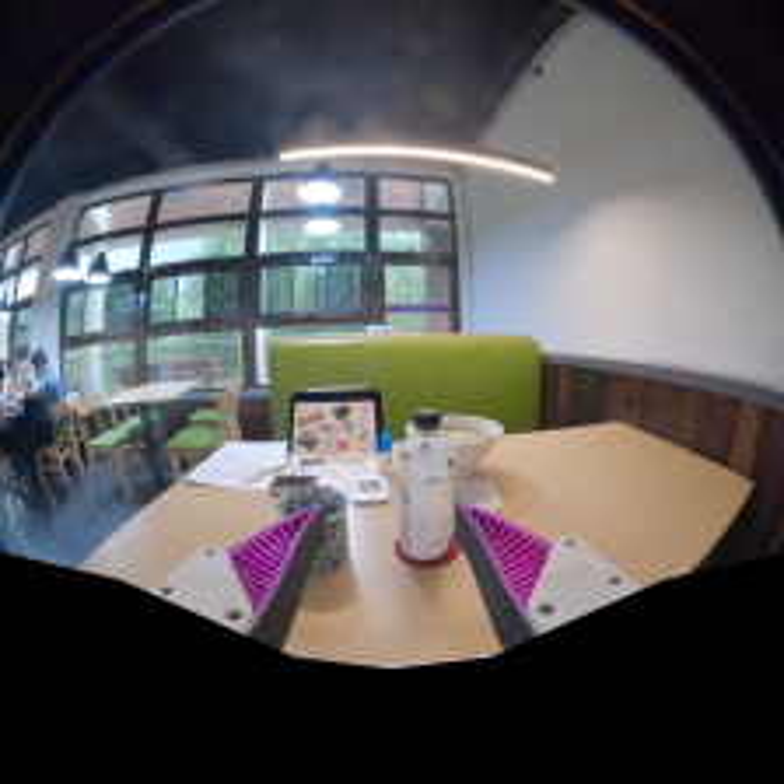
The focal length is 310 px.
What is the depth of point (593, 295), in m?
1.21
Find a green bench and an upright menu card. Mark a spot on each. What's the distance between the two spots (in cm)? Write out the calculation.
Green bench: pixel (414, 376), depth ~ 139.8 cm
Upright menu card: pixel (334, 428), depth ~ 80.2 cm
Gap in the image plane ~ 30.4 cm
Depth gap = 139.8 - 80.2 = 59.6 cm
Total distance = sqrt(gap in the image plane**2 + depth gap**2) = sqrt(30.4**2 + 59.6**2) = 66.9 cm
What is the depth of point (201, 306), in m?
2.69
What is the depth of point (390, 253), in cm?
315.5
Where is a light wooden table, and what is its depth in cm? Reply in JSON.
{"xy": [596, 491], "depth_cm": 47.5}
